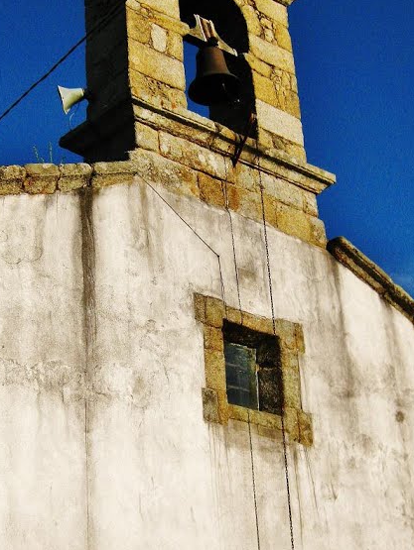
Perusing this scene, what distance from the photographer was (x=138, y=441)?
5718 mm

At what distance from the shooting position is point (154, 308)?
6.18m

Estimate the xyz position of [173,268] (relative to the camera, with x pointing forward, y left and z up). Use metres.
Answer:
(6.41, 0.22, 0.04)

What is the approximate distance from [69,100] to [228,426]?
256cm

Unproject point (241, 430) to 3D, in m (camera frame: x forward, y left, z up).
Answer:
(6.32, -0.22, -0.99)

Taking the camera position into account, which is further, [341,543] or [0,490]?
[341,543]

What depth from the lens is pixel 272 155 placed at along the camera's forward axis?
24.6 feet

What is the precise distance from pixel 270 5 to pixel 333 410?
3.43 meters

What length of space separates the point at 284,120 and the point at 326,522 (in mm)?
3149

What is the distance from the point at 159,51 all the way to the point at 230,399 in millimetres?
2548

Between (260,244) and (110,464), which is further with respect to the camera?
(260,244)

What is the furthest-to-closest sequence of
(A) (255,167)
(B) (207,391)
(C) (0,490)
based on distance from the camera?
(A) (255,167)
(B) (207,391)
(C) (0,490)

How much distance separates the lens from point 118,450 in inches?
221

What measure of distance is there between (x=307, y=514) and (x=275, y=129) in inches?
117

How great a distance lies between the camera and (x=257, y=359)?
684 centimetres

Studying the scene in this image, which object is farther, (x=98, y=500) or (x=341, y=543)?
(x=341, y=543)

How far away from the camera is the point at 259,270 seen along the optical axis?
6.99 meters

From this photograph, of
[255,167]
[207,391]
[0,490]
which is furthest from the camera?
[255,167]

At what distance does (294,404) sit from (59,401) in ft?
6.21

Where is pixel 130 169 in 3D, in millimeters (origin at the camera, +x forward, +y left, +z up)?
(6418, 495, 680)

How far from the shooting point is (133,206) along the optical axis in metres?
6.36

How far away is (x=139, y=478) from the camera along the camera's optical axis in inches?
222

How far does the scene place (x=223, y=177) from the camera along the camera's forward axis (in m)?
7.13
